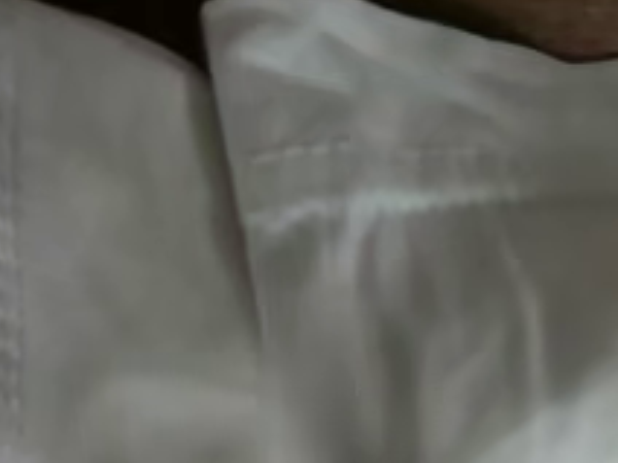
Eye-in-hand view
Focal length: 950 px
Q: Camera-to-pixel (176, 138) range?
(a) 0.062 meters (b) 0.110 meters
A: (b) 0.110 meters
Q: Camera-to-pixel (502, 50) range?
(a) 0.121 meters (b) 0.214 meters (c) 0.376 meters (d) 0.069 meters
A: (a) 0.121 meters
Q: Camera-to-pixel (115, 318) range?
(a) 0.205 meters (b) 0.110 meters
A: (b) 0.110 meters
